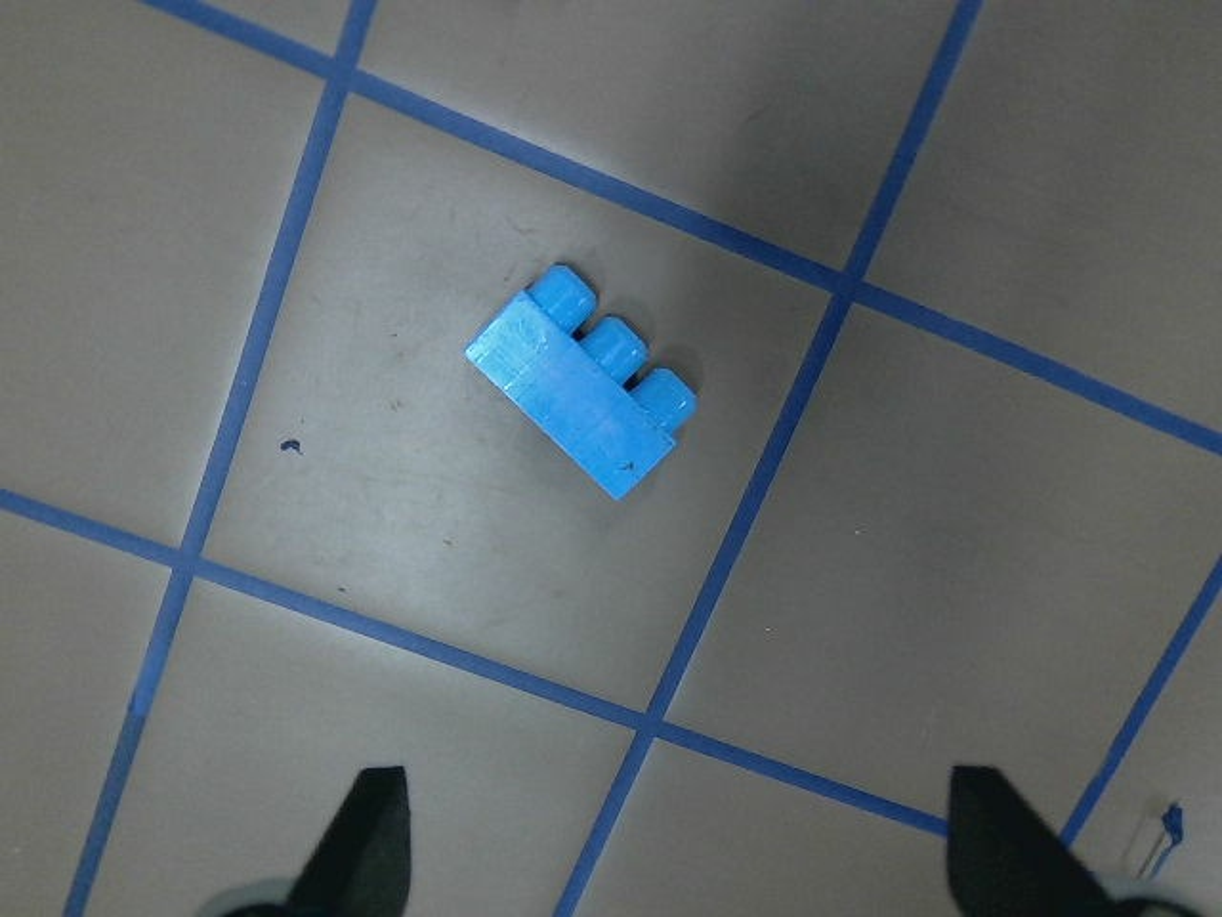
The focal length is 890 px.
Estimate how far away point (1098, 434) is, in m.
0.433
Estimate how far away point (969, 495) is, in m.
0.437
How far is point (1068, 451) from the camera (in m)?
0.434
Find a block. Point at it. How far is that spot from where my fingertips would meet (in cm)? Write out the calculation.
Where the fingertips would meet: at (684, 779), depth ≈ 16.0 cm
Block: at (566, 381), depth ≈ 38.4 cm
Forward = object depth − fingertip depth = 38.4 − 16.0 = 22.4 cm
Right of the fingertips ≈ -3.4 cm
Down from the fingertips ≈ -9.3 cm
Straight-line distance = √(forward² + right² + down²) = √(22.4² + (-3.4)² + (-9.3)²) = 24.5 cm
